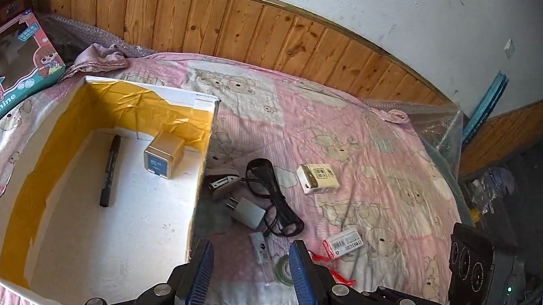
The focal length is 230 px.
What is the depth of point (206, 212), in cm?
34.0
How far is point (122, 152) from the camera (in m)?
0.35
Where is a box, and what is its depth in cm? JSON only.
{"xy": [62, 250], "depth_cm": 23.1}
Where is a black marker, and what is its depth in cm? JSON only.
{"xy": [104, 200], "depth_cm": 28.6}
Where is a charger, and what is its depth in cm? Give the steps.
Position in the image: (247, 213)
Edges: (229, 202), (261, 221)
Span in pixels = sqrt((261 - 229)**2 + (221 - 202)**2) = 37 px
Actual span ~ 5.9 cm
Distance from the camera = focal length * actual span / span in pixels = 230 * 5.9 / 37 = 36.7 cm
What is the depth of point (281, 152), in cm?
46.4
